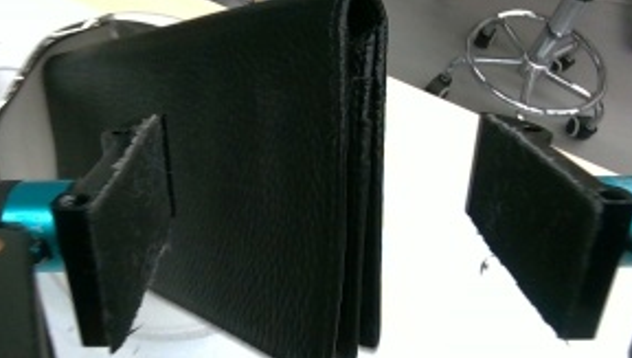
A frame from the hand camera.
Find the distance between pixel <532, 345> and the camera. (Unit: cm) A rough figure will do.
27
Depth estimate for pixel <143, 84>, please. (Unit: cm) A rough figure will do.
17
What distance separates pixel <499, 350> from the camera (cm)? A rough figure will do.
27
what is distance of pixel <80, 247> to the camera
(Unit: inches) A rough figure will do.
3
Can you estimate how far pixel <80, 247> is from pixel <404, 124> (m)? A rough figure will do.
0.32
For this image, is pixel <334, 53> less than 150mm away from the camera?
Yes.
